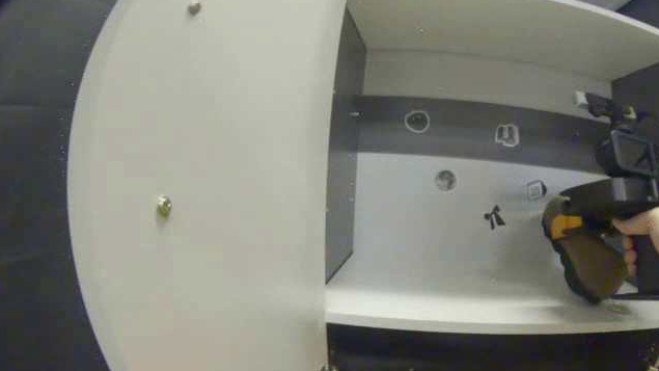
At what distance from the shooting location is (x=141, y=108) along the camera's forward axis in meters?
0.111

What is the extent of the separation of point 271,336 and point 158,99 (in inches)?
7.69

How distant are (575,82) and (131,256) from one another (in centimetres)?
71.8

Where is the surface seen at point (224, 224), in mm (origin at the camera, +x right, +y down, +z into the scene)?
(-58, 22, 174)

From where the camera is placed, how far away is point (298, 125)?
0.899ft

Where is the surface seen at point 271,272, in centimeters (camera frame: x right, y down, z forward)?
(-4.4, 7.0, 23.1)

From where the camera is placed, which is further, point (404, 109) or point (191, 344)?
point (404, 109)

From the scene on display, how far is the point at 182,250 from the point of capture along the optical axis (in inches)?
5.44

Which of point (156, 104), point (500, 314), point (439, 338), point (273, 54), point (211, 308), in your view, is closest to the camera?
point (156, 104)

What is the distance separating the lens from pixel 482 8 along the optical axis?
389 millimetres

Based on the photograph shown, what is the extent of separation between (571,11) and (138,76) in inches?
20.06

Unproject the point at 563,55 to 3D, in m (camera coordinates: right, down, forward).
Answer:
(0.395, -0.293, 0.449)

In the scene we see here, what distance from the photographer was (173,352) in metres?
0.121

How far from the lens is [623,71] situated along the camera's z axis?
40.7 centimetres

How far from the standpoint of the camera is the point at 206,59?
0.146 metres

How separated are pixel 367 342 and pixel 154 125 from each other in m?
0.566

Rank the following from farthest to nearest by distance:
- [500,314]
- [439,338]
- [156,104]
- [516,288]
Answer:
[439,338], [516,288], [500,314], [156,104]

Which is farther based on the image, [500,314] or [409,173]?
[409,173]

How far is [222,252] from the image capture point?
171 millimetres

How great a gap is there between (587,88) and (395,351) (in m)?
0.690

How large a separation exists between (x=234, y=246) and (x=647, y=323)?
459 mm

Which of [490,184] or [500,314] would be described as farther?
[490,184]

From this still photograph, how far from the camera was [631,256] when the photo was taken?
0.221 meters
